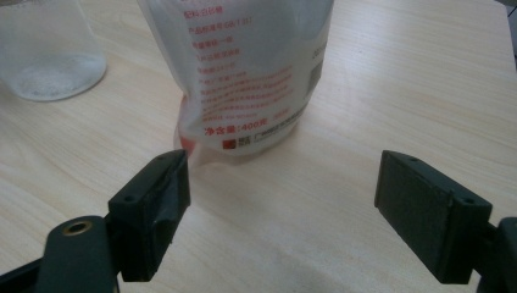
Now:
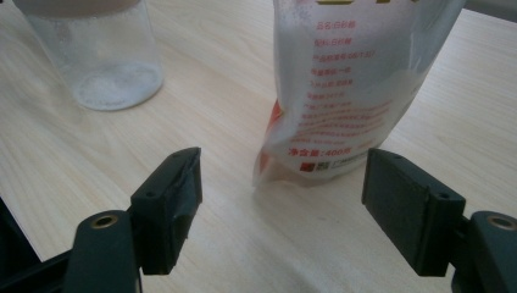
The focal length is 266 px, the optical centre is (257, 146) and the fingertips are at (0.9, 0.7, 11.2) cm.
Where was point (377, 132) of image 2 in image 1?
[289, 99]
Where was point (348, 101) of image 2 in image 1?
[242, 72]
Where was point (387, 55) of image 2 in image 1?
[265, 20]
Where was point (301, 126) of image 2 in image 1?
[205, 103]
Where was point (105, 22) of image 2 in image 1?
out of view
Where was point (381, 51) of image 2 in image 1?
[258, 17]
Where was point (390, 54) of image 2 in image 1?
[269, 18]
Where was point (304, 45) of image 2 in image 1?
[176, 19]
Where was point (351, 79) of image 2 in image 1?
[237, 49]
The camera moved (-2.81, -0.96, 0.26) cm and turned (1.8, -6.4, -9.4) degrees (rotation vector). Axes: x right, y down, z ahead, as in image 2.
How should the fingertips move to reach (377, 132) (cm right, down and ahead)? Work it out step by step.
Same point in image 1: (289, 99)
Lens distortion: small
Corrected for the turn = (289, 99) rotated by (-1.8, 6.4, 9.4) degrees = (326, 115)
Disparity in x = 326 - 377 = -51 px
Pixels from centre = 326 - 257 = 69 px
Depth = (focal length * move right - pixels from centre * move ahead) / disparity = (266 * (-2.81) - 69 * 0.26) / (-51) = (-747.46 - 17.94) / (-51) = -765.4 / (-51) = 15.0 cm
Right of the camera = (x - centre x) * depth / focal length = (377 - 257) * 15.0 / 266 = 6.8 cm
Down from the camera = (y - centre y) * depth / focal length = (132 - 146) * 15.0 / 266 = -0.8 cm
From the fingertips = (right, down, depth) - fingertips = (6.8, -0.8, 15.0) - (0.9, 0.7, 11.2) = (5.9, -1.5, 3.8) cm
Between the fingers? no
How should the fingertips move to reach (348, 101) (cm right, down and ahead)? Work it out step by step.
Same point in image 1: (242, 72)
Lens distortion: small
Corrected for the turn = (242, 72) rotated by (-1.8, 6.4, 9.4) degrees = (283, 82)
Disparity in x = 283 - 348 = -65 px
Pixels from centre = 283 - 257 = 26 px
Depth = (focal length * move right - pixels from centre * move ahead) / disparity = (266 * (-2.81) - 26 * 0.26) / (-65) = (-747.46 - 6.76) / (-65) = -754.22 / (-65) = 11.6 cm
Right of the camera = (x - centre x) * depth / focal length = (348 - 257) * 11.6 / 266 = 4.0 cm
Down from the camera = (y - centre y) * depth / focal length = (101 - 146) * 11.6 / 266 = -2.0 cm
From the fingertips = (right, down, depth) - fingertips = (4.0, -2.0, 11.6) - (0.9, 0.7, 11.2) = (3.1, -2.7, 0.4) cm
Between the fingers? no
